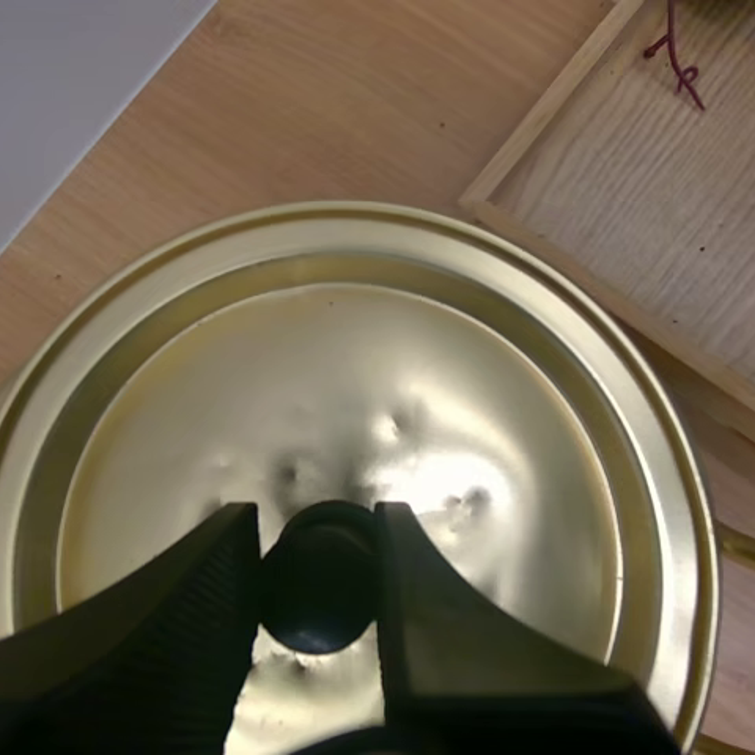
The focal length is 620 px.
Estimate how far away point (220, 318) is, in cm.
15.3
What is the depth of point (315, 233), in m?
0.147
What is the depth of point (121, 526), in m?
0.149
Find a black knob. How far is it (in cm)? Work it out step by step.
Pixel: (321, 574)
Opposite edges: (319, 504), (319, 655)
Size in the image = 655 − 504 = 151 px
Physical size ≈ 2.9 cm
Distance = focal length × physical size / size in the image = 620 × 2.9 / 151 = 11.9 cm
